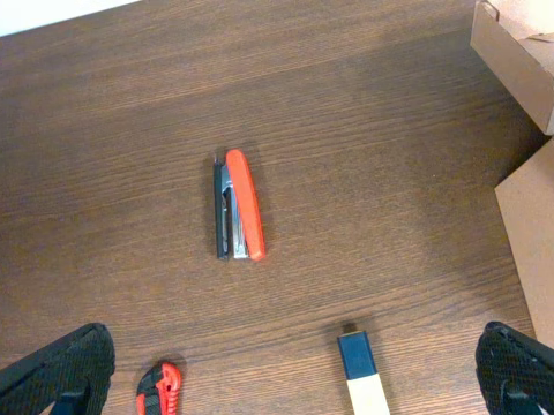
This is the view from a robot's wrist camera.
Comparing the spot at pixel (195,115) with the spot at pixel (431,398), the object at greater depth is the spot at pixel (195,115).
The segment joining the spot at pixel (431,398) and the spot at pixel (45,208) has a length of 408 millimetres.
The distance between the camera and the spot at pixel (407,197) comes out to 336 millimetres.
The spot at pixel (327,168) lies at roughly 357 millimetres from the camera.
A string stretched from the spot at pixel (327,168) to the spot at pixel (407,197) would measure 80 millimetres.
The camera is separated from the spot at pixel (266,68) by 401 millimetres.
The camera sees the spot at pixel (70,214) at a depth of 393 millimetres.
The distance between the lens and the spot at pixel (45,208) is 400 millimetres.
